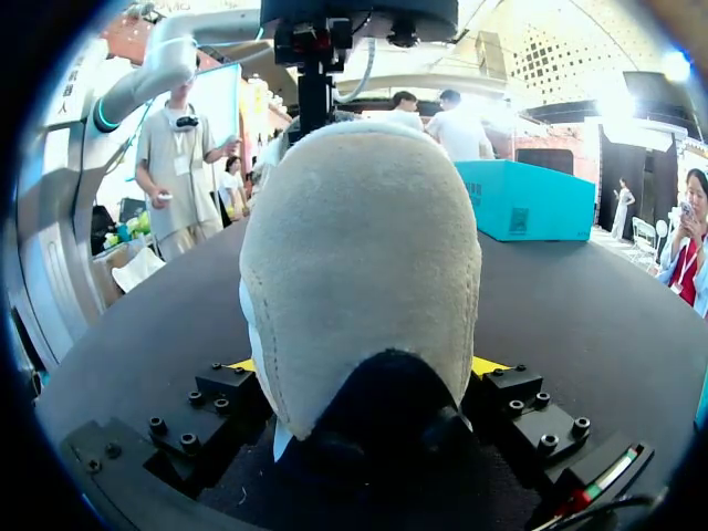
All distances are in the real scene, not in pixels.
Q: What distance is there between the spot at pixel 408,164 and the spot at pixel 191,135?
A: 128.0 centimeters
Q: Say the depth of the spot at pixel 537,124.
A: 400.0 centimeters
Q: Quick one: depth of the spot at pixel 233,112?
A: 107.6 centimeters
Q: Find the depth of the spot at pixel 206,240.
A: 48.6 centimeters
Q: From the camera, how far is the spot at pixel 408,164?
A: 5.2 centimeters
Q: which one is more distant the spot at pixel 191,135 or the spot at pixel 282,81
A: the spot at pixel 282,81
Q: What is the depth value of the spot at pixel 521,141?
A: 432.1 centimeters
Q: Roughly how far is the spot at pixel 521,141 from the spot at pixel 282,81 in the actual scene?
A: 626.7 centimeters
